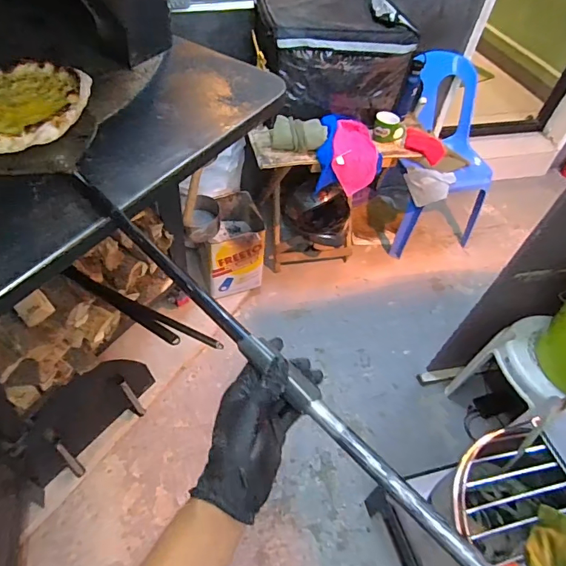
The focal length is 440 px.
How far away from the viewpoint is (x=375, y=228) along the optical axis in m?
2.33

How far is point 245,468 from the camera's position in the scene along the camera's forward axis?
1.294ft

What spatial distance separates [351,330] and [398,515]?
76.6 cm

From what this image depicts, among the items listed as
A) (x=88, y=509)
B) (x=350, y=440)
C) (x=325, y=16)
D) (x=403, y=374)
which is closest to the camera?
(x=350, y=440)

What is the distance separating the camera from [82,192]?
0.61 meters

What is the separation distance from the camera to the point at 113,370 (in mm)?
1554

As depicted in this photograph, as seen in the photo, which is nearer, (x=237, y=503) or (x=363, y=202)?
(x=237, y=503)

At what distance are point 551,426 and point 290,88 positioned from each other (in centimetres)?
117.1

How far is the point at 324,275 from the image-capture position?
204.3cm

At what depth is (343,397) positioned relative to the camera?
1.81m

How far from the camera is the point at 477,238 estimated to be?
2333mm

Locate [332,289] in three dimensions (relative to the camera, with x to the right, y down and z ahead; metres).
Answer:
(0.217, 0.023, 2.018)

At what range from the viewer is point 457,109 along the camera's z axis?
2.11m

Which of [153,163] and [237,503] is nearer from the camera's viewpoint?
[237,503]

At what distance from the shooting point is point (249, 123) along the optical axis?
78.8 cm

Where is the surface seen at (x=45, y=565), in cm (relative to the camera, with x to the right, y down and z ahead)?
(-69.4, 81.6, 131.8)

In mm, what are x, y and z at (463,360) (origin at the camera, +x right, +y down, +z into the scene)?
(642, 271, 1693)

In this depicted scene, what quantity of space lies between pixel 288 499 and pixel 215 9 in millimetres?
1714

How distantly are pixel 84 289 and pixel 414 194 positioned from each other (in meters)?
1.36

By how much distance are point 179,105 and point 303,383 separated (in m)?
0.59

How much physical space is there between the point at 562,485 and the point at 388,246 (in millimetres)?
1298

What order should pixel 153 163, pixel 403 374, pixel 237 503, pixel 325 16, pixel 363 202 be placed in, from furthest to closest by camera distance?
pixel 363 202 > pixel 403 374 > pixel 325 16 > pixel 153 163 > pixel 237 503
